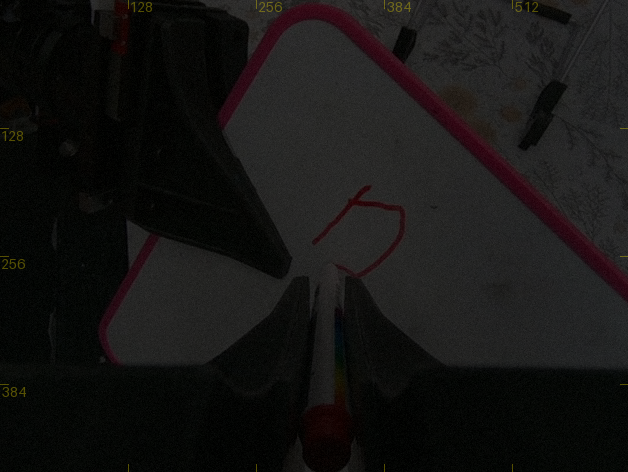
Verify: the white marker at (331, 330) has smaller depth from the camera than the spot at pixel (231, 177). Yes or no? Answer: yes
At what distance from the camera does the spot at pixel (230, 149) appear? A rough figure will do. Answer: 0.21 metres
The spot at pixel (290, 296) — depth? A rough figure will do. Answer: 0.13 metres
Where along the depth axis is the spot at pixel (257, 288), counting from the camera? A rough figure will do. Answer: 0.23 metres
